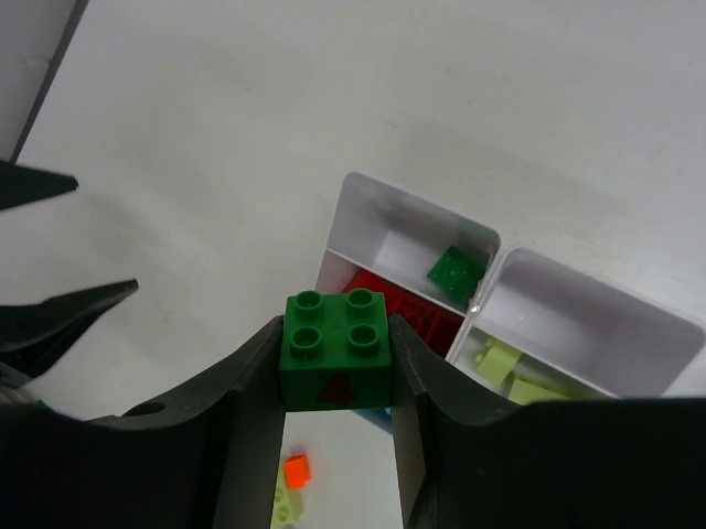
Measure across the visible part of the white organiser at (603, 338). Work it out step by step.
Real size ≈ 19.1 cm
Opposite edges: (330, 233), (666, 389)
Size in the image = sqrt((666 - 330)^2 + (389 - 233)^2) = 370 px
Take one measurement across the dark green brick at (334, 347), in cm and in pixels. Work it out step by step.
Real size ≈ 3.6 cm
Opposite edges: (332, 294), (337, 409)
Size in the image = sqrt((337 - 332)^2 + (409 - 294)^2) = 115 px
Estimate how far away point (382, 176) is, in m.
0.375
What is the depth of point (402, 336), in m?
0.118
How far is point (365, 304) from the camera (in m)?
0.133
